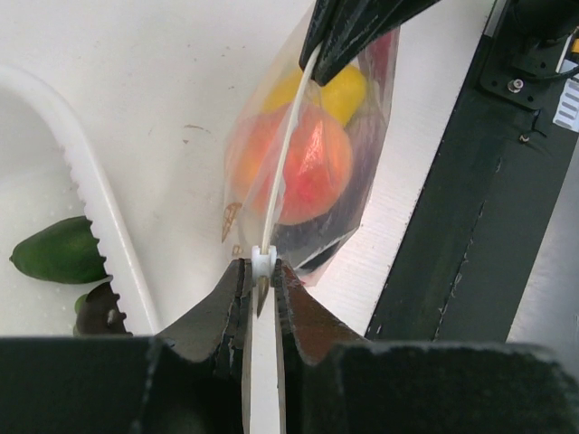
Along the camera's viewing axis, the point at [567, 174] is 16.3 inches out.
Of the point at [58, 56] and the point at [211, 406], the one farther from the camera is the point at [58, 56].
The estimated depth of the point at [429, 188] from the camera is 15.7 inches.
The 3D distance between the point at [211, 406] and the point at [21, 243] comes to 14.0 inches.
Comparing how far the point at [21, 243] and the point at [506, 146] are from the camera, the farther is the point at [506, 146].
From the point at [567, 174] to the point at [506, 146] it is 2.7 inches.
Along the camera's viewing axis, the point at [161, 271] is 14.5 inches out.
